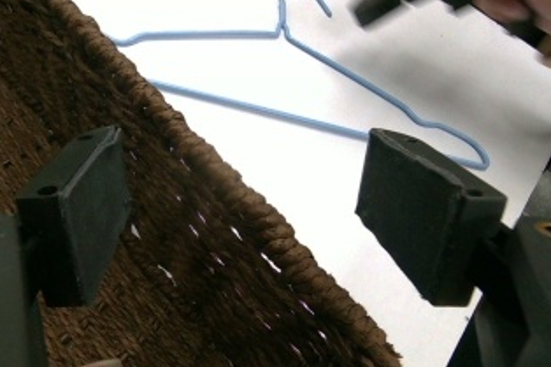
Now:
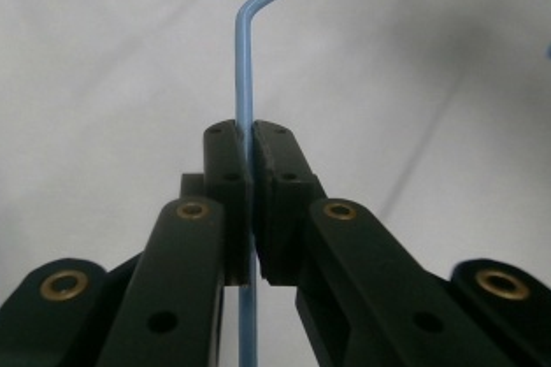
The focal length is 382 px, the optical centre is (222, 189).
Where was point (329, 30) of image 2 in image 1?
[380, 59]
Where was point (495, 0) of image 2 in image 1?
[475, 58]
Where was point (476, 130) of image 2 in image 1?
[465, 115]
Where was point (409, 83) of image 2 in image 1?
[425, 88]
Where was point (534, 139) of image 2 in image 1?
[501, 125]
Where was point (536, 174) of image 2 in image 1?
[503, 141]
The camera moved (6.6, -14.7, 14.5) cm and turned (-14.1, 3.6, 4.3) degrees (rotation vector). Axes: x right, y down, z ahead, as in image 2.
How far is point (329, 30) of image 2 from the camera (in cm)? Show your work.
In image 1: (380, 59)
Lens distortion: small
Corrected for the turn = (380, 59) rotated by (14.1, -3.6, -4.3) degrees = (356, -66)
Parallax in y = -66 - 30 = -96 px
Pixels from centre = -66 - 189 = -255 px
Depth = (focal length * move down - pixels from centre * move ahead) / parallax = (382 * (-14.7) - (-255) * 14.5) / (-96) = (-5615.4 - (-3697.5)) / (-96) = -1917.9 / (-96) = 20.0 cm
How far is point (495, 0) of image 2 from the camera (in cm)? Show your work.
In image 1: (475, 58)
Lens distortion: small
Corrected for the turn = (475, 58) rotated by (14.1, -3.6, -4.3) degrees = (457, -72)
Parallax in y = -72 - 0 = -72 px
Pixels from centre = -72 - 189 = -261 px
Depth = (focal length * move down - pixels from centre * move ahead) / parallax = (382 * (-14.7) - (-261) * 14.5) / (-72) = (-5615.4 - (-3784.5)) / (-72) = -1830.9 / (-72) = 25.4 cm
